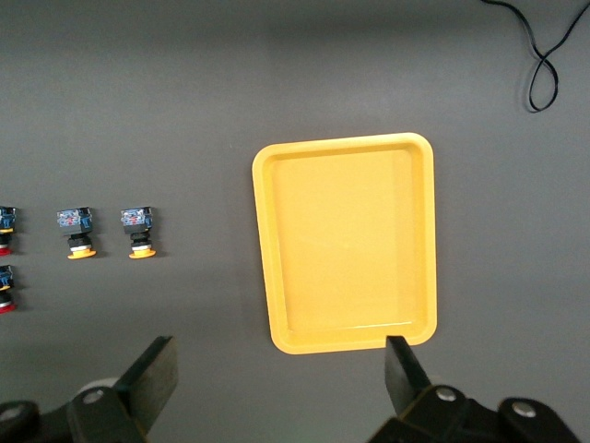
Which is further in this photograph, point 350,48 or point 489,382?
point 489,382

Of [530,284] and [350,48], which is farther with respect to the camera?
[530,284]

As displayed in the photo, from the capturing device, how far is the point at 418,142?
0.515m

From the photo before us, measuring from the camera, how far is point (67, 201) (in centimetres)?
57.5

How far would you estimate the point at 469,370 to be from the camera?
0.608 m

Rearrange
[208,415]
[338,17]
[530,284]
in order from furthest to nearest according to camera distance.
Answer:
[208,415] > [530,284] > [338,17]

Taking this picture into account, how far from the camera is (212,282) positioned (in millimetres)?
592

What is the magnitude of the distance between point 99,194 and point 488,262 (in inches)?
25.09

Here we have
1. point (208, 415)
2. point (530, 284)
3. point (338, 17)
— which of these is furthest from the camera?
point (208, 415)

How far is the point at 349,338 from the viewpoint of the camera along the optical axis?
0.584m

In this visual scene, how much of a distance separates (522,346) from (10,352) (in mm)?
887

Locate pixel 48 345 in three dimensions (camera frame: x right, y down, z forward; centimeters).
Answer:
(-43.8, 21.5, 62.0)

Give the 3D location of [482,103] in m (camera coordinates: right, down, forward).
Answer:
(0.277, -0.178, 0.530)

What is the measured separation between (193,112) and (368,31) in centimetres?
28.6

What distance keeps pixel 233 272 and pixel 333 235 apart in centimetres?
17.4

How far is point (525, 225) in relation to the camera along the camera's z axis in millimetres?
561

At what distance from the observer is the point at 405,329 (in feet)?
1.922

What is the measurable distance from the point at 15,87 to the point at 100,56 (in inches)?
5.64

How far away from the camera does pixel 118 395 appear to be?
0.365 feet

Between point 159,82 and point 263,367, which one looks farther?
point 263,367

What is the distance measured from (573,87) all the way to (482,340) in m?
0.416

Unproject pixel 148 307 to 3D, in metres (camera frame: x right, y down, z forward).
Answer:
(-0.252, 0.144, 0.603)

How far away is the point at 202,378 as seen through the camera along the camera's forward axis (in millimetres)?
624
